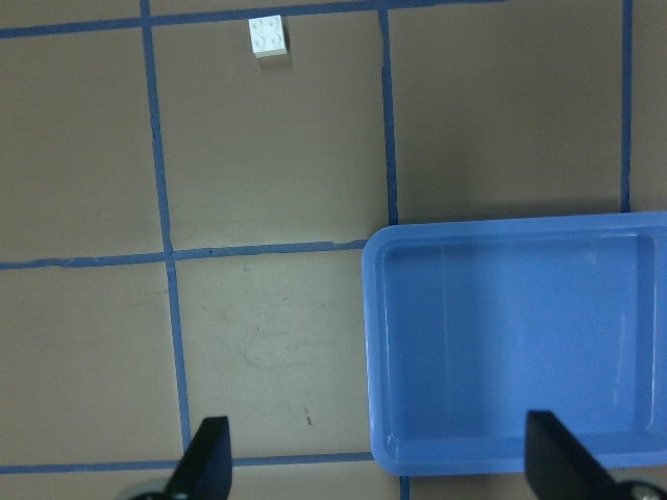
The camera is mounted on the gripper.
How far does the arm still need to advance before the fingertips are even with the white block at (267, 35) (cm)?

33.7

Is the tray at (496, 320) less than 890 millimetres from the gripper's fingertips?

yes

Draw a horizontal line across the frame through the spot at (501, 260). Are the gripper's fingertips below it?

yes

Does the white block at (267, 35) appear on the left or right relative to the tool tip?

left

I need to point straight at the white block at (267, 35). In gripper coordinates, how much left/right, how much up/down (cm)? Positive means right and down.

-8.2, -23.1

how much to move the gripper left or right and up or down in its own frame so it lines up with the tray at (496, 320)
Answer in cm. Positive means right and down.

15.5, 5.5

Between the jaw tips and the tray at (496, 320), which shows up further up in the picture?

the tray at (496, 320)

